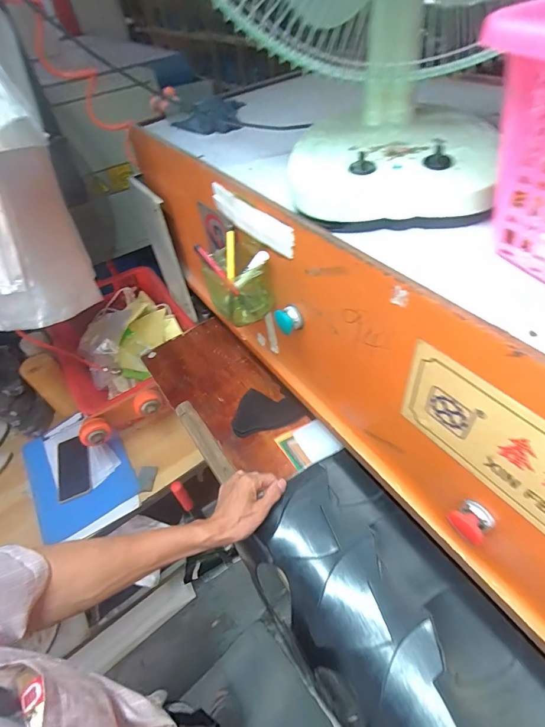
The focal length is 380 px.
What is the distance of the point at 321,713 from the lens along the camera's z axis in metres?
1.144

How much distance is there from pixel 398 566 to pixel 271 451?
270mm

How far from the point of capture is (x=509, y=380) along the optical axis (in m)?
0.276

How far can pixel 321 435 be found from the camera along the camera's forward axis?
2.125ft

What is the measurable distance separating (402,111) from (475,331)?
1.006ft

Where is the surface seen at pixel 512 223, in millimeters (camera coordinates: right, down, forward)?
(196, -115, 308)

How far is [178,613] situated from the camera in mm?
1354

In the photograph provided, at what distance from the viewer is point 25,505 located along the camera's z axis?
0.921 meters

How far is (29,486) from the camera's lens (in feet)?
3.078

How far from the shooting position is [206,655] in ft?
4.104

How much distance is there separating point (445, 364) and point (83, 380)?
3.149 ft

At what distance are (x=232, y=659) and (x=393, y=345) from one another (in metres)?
1.323

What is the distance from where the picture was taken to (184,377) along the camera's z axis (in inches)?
32.99

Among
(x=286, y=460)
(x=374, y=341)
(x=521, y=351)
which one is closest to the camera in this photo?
(x=521, y=351)

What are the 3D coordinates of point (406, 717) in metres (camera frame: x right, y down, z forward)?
(0.145, 0.382, 0.407)

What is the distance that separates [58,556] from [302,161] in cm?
53.4

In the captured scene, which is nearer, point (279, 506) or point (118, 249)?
point (279, 506)

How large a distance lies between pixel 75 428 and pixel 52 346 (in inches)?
9.16

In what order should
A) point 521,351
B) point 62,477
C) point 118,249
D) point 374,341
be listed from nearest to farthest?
point 521,351
point 374,341
point 62,477
point 118,249

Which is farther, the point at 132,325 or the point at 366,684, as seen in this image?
the point at 132,325

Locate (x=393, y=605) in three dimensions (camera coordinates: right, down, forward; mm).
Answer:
(151, 303, 472)

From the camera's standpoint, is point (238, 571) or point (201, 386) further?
point (238, 571)

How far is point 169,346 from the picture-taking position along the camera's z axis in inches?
36.38
